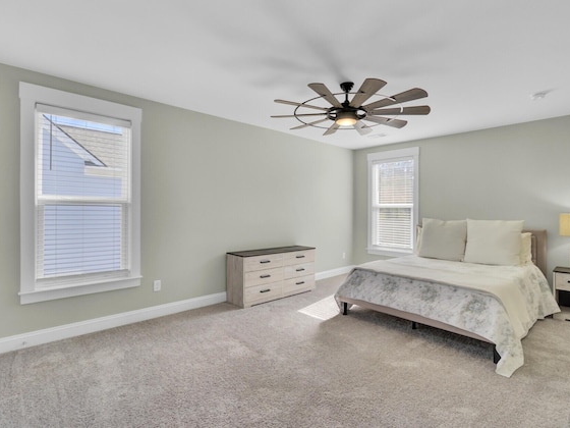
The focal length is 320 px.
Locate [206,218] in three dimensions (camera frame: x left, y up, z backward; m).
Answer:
(1.00, -0.06, -4.11)

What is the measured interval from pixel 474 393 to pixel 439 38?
2456 millimetres

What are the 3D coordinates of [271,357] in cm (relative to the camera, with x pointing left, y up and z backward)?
(11, -120, -271)

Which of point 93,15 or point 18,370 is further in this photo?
point 18,370

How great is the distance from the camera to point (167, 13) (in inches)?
80.0

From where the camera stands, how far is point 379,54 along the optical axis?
2.48 meters

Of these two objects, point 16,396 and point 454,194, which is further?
point 454,194

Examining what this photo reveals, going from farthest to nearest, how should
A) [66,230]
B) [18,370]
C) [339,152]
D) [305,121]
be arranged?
[339,152] > [305,121] > [66,230] > [18,370]

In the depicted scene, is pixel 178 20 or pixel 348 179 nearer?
pixel 178 20

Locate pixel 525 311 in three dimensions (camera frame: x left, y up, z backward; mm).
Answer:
(-2270, -917, -2997)

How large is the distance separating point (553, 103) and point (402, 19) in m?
2.66

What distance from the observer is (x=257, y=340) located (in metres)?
3.05

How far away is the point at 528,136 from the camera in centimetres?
421

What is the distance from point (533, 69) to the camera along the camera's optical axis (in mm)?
2701

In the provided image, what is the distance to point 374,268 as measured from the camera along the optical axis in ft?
11.9

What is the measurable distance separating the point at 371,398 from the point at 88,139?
337cm

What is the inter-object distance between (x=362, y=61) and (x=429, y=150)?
3.11m

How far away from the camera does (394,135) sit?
4989 mm

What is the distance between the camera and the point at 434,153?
5.14m

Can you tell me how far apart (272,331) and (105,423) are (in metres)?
1.67

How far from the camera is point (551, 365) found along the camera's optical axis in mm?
2513

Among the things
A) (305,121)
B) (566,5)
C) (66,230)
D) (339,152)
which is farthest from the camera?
(339,152)

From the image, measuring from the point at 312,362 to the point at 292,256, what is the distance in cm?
207
